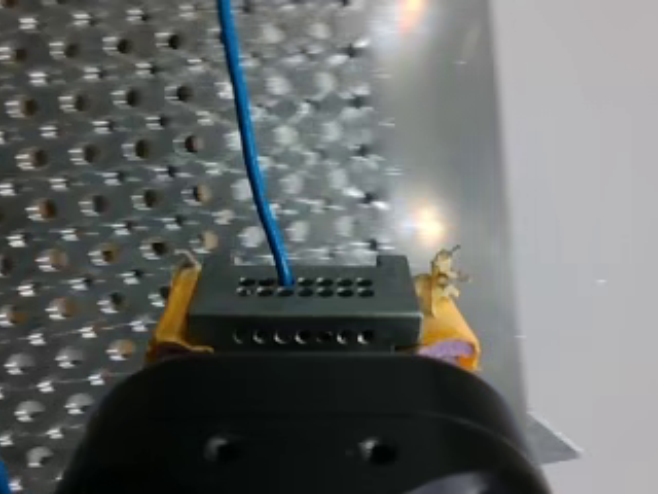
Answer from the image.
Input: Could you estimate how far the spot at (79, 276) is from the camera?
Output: 25.0 centimetres
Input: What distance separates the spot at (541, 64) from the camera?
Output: 28.5 centimetres
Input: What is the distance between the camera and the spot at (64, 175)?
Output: 24.6 centimetres
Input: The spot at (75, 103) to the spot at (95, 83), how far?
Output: 1.2 centimetres
